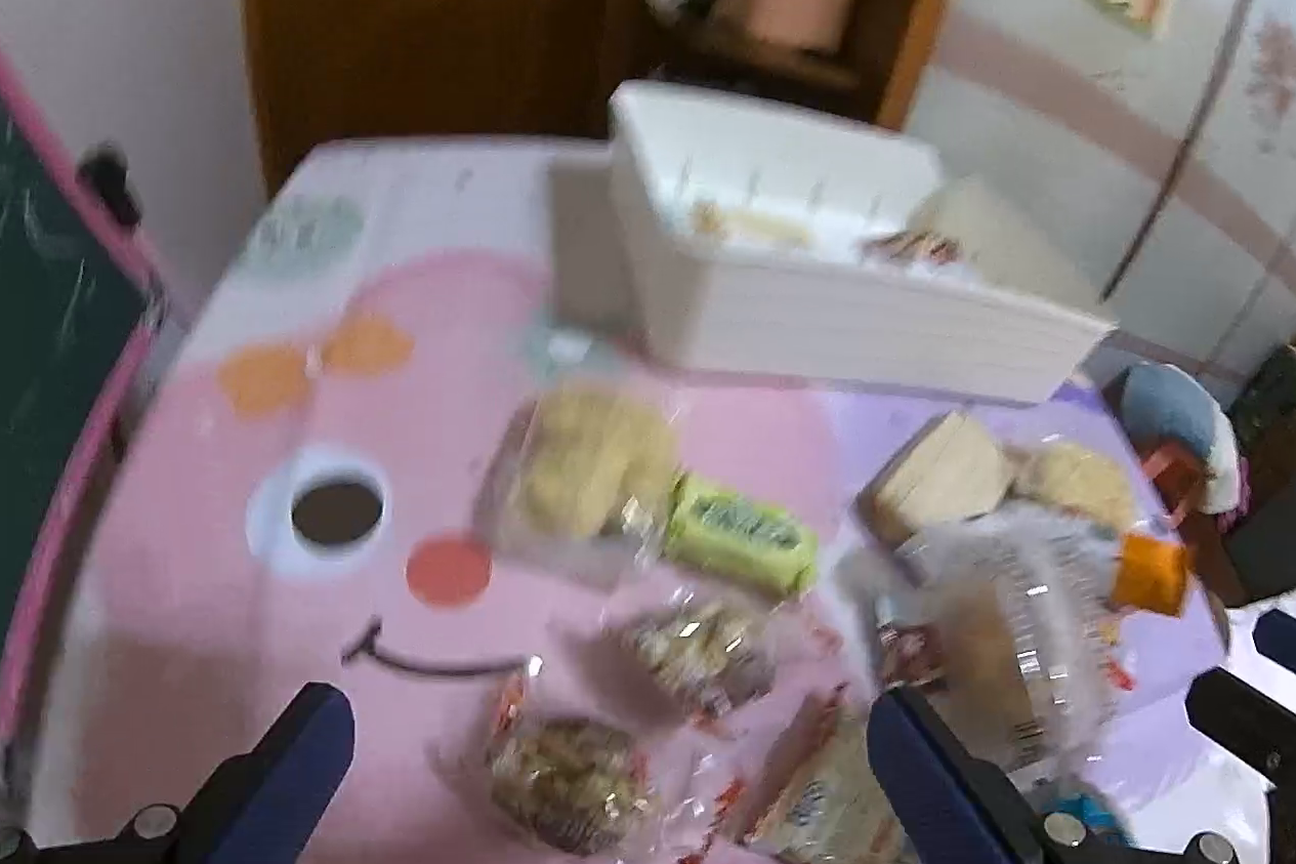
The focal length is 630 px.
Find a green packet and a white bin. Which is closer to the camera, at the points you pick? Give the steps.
Green packet: pixel (727, 534), depth ≈ 24.3 cm
White bin: pixel (807, 312), depth ≈ 28.7 cm
Comparison: 24.3 < 28.7
Answer: green packet
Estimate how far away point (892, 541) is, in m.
0.275
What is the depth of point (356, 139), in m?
1.305
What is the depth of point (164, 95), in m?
0.765
